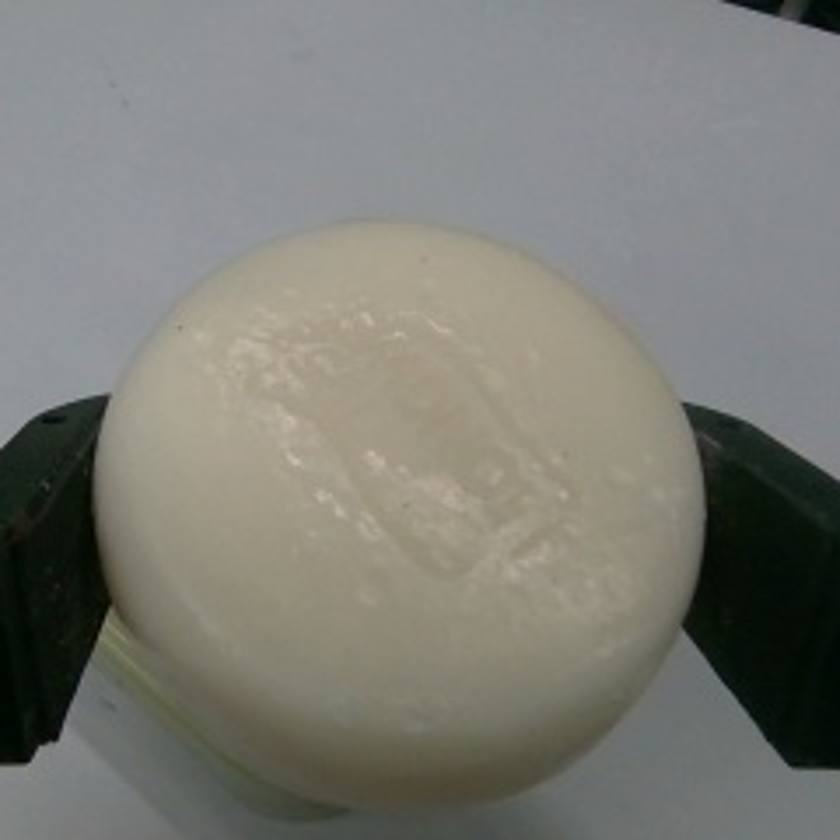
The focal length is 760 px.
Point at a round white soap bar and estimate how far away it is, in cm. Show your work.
Position in the image: (404, 498)
Edges: (172, 312), (618, 717)
Size in pixels = √((618 − 172)² + (717 − 312)²) = 602 px
Actual size ≈ 5.8 cm
Depth = focal length × actual size / size in pixels = 760 × 5.8 / 602 = 7.3 cm
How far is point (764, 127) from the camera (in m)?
0.257
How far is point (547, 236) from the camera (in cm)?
23.2
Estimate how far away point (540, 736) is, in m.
0.064
